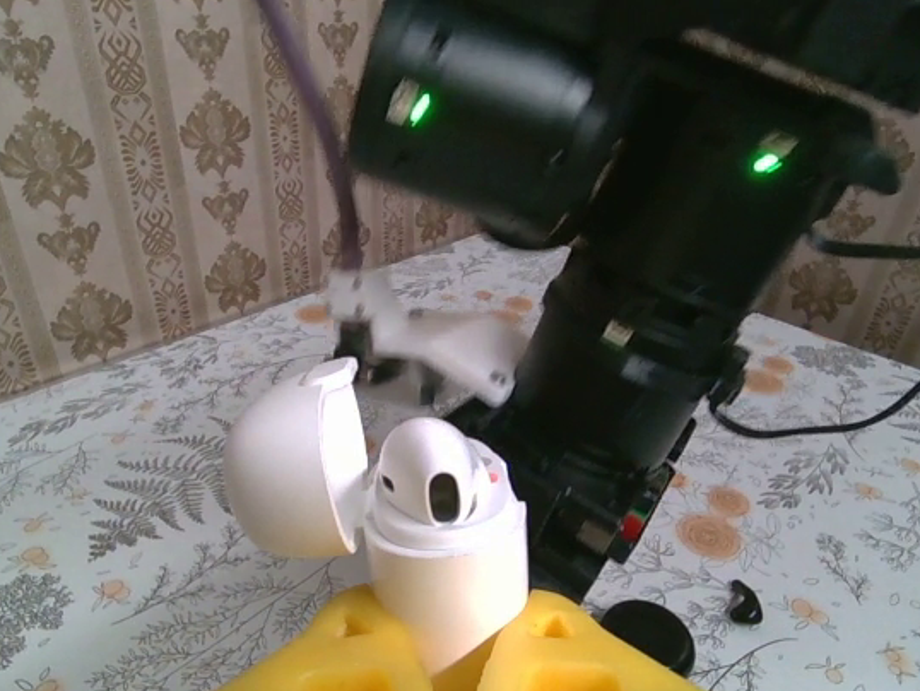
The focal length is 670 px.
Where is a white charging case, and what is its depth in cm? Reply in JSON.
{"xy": [445, 572], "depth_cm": 7.5}
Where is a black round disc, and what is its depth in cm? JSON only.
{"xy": [654, 635], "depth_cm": 33.3}
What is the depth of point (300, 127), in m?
0.65
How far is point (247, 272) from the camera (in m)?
0.67
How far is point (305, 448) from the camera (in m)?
0.07
